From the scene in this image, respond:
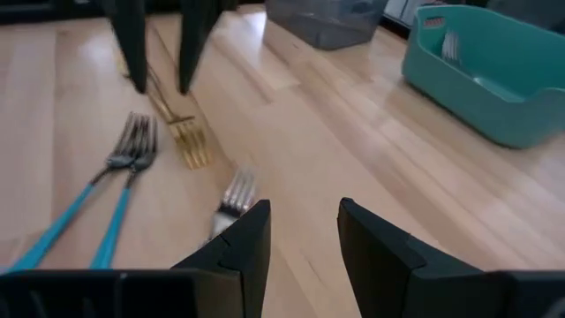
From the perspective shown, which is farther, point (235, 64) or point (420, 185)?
point (235, 64)

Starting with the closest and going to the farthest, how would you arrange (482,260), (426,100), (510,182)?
(482,260) → (510,182) → (426,100)

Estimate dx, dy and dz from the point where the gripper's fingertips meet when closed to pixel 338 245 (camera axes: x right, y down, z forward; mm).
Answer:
(31, 43, 98)

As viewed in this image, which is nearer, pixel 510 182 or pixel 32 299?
pixel 32 299

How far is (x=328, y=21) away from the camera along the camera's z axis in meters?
0.409

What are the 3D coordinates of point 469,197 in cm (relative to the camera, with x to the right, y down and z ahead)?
(16.5, 3.2, 24.9)

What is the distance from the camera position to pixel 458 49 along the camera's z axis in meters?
0.407

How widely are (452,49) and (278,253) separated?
384 mm

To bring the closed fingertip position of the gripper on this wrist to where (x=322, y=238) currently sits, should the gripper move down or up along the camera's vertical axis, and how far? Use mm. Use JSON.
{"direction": "down", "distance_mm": 39}

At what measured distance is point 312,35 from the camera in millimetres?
437

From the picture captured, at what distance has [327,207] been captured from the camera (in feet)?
0.757

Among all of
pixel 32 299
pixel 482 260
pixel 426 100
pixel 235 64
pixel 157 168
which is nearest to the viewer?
pixel 32 299

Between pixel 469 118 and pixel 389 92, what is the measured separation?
96 mm

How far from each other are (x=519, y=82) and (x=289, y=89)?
30.1 cm

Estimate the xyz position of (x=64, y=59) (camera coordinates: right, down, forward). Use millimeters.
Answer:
(-279, -130, 365)

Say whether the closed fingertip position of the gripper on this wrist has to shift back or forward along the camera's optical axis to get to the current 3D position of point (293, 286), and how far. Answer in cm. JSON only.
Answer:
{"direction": "forward", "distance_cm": 7.4}

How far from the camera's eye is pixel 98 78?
33.9 centimetres

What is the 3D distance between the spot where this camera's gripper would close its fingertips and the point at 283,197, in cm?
12.6

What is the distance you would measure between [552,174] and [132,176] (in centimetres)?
39.2

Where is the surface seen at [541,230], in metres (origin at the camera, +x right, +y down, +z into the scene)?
(0.211, 0.057, 0.230)

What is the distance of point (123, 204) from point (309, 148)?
0.545 feet

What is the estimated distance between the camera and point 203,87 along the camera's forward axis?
1.122 feet

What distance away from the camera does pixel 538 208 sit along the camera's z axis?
0.806 feet

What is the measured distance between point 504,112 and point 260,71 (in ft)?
0.909

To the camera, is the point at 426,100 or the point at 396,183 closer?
the point at 396,183

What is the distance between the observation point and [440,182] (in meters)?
0.260

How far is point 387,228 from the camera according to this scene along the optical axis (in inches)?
3.16
